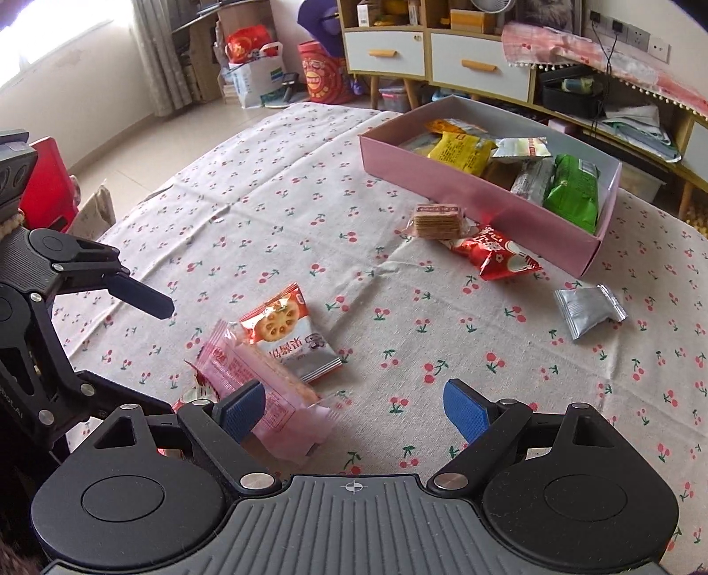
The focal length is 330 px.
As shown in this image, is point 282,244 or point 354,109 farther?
point 354,109

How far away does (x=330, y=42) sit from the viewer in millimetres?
1103

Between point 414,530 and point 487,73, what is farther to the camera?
point 487,73

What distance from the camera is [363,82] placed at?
1223 millimetres

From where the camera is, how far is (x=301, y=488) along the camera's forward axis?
5.4 cm

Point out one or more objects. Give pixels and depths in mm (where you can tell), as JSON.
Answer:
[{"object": "pink packet", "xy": [271, 398]}, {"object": "pink box", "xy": [478, 195], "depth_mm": 256}, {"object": "silver packet", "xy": [589, 310], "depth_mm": 195}, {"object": "orange biscuit packet", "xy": [283, 332], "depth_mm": 212}]

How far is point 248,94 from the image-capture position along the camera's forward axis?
5.021ft

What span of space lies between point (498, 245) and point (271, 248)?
190mm

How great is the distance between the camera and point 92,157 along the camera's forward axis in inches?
66.93

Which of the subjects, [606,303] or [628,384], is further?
[606,303]

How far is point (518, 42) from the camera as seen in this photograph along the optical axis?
66.9 centimetres

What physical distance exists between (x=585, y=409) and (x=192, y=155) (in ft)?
5.492

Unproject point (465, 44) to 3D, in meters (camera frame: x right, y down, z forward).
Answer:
(0.360, -0.852, 0.783)

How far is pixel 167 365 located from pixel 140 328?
0.059m

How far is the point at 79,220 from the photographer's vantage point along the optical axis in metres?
0.446

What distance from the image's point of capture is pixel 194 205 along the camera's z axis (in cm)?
35.8

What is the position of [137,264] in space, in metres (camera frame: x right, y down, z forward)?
(-0.239, -0.044, 0.304)

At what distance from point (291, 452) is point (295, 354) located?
6.3 centimetres
